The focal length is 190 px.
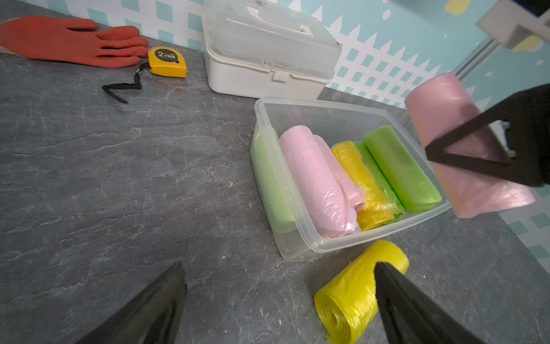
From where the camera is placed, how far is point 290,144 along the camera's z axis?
0.792ft

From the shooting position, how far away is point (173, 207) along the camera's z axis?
0.227 metres

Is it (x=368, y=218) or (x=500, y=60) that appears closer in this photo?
(x=368, y=218)

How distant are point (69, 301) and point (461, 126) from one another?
371mm

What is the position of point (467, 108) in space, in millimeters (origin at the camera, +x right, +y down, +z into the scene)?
(184, -53, 186)

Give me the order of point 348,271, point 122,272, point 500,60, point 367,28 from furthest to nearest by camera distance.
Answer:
point 500,60
point 367,28
point 348,271
point 122,272

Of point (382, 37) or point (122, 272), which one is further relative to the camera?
point (382, 37)

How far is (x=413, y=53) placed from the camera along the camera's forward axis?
598mm

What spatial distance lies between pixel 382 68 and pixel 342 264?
0.602 m

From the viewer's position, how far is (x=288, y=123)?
1.004ft

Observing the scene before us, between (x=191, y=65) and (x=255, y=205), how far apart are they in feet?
1.037

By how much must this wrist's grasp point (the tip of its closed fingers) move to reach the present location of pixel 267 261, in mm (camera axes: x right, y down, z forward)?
(-12, 56, 136)

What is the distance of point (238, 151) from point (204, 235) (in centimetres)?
13.5

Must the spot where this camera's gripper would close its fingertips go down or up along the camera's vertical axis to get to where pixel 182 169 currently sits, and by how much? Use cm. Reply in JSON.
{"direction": "up", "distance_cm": 4.7}

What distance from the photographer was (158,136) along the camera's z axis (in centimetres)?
27.5

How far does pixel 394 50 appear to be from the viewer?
579 mm

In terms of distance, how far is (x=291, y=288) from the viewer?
0.223m

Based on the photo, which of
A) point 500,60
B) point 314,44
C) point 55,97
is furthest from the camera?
point 500,60

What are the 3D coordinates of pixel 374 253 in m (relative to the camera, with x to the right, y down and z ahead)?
(0.126, 0.106, 0.250)

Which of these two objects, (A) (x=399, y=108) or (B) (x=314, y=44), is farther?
(A) (x=399, y=108)

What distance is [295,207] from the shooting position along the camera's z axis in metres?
0.177

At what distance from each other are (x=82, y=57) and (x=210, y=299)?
37.6 cm

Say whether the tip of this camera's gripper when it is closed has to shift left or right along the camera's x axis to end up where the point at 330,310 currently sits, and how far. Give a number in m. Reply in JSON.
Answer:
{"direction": "right", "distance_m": 0.054}

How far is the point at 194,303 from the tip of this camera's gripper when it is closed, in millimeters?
140

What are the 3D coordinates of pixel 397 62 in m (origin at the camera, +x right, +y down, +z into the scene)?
(0.382, -0.312, 0.611)

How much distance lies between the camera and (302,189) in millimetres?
218

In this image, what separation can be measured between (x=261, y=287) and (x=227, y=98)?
311 millimetres
